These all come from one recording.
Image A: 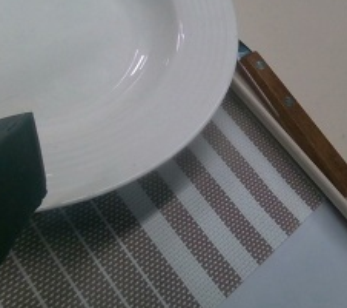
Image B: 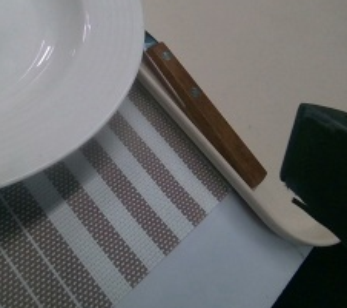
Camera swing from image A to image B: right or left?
Right

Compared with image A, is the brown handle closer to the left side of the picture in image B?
Yes

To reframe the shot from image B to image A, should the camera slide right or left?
Left

